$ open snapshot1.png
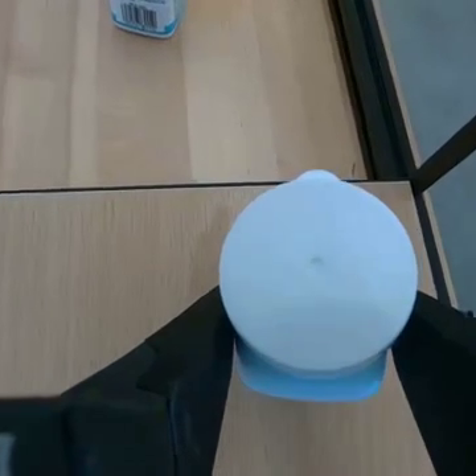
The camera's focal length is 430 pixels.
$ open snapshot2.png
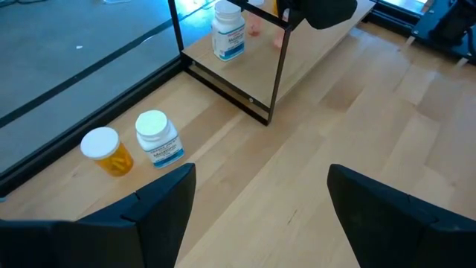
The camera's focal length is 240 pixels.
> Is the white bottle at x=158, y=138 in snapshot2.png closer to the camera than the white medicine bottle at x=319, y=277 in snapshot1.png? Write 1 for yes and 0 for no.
0
